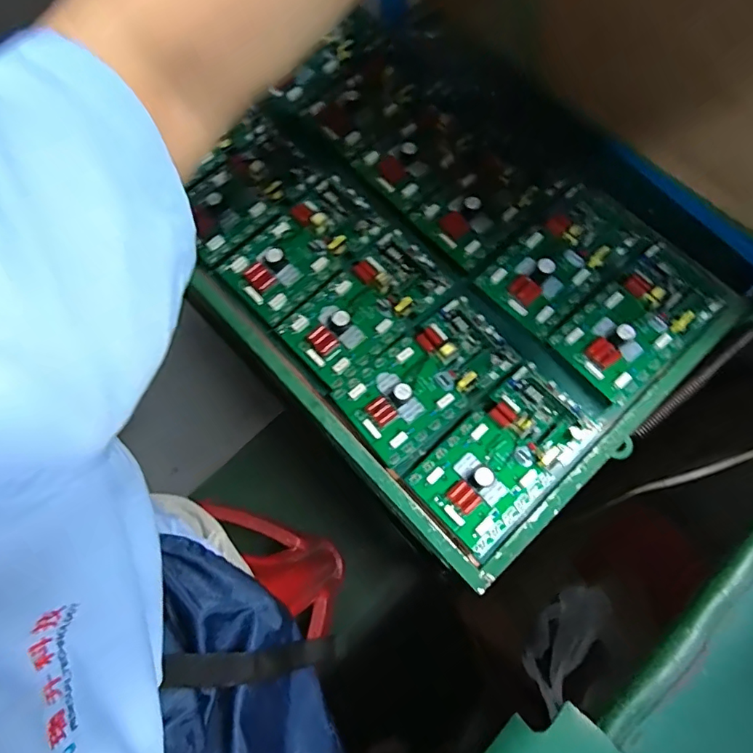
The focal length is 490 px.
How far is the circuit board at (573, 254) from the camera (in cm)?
69.4
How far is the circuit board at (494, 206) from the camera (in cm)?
72.0
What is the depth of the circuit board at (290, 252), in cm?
70.6
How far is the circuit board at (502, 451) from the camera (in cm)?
61.0
